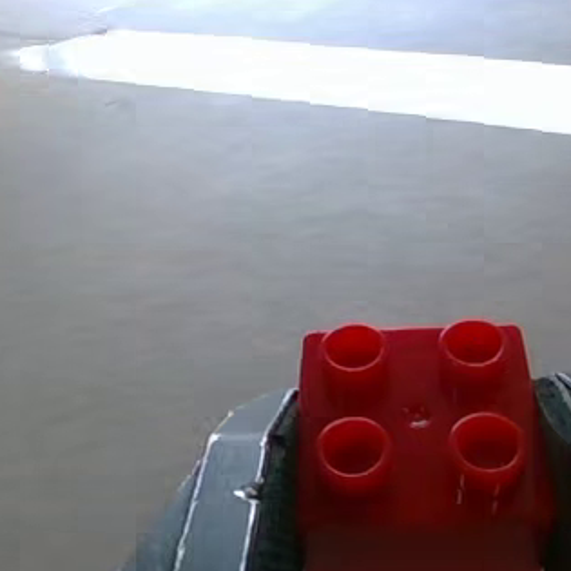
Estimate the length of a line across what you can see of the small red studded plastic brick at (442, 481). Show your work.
Real size ~ 2.8 cm
Edge pixels: (299, 484), (547, 480)
Size in the image = sqrt((547 - 299)**2 + (484 - 480)**2) = 248 px
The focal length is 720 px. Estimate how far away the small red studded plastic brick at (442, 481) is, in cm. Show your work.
Distance from the camera = focal length * real size / size in the image = 720 * 2.8 / 248 = 8.1 cm
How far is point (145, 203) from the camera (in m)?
0.26
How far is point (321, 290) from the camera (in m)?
0.21
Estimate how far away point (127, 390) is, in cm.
18.7
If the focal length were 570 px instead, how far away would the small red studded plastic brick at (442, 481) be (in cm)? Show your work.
Distance from the camera = focal length * real size / size in the image = 570 * 2.8 / 248 = 6.4 cm
